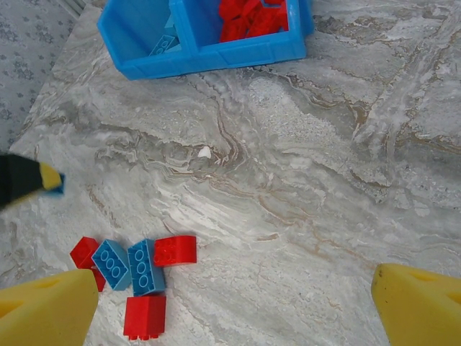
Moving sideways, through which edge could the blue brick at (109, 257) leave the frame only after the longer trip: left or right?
right
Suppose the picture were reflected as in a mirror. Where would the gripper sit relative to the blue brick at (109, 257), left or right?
left
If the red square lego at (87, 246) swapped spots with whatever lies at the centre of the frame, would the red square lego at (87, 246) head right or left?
right
